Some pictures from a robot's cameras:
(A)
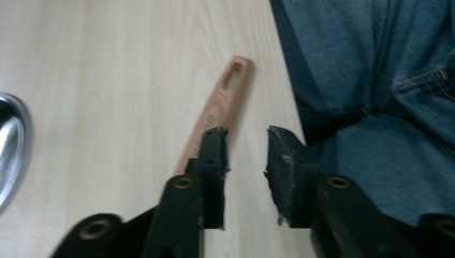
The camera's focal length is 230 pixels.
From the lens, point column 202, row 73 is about 22.4 centimetres away.
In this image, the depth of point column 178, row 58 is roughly 23.7 centimetres.
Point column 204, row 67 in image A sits 22.5 centimetres from the camera.
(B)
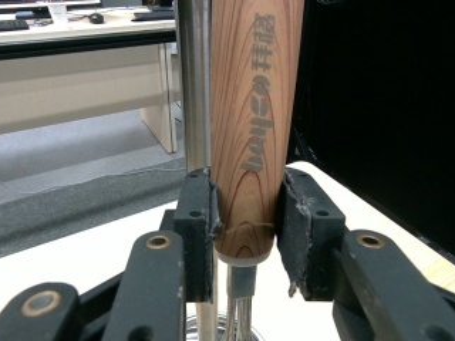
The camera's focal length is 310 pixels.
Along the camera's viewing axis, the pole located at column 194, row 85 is 14.4 centimetres out.
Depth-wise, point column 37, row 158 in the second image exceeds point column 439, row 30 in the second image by 97.6 centimetres.
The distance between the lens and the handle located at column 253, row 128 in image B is 9.0 centimetres.
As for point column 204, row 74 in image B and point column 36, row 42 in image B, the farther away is point column 36, row 42 in image B.
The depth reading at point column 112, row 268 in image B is 44.0 centimetres.
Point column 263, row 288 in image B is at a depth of 43.0 centimetres.
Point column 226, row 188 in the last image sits 9.7 centimetres from the camera.
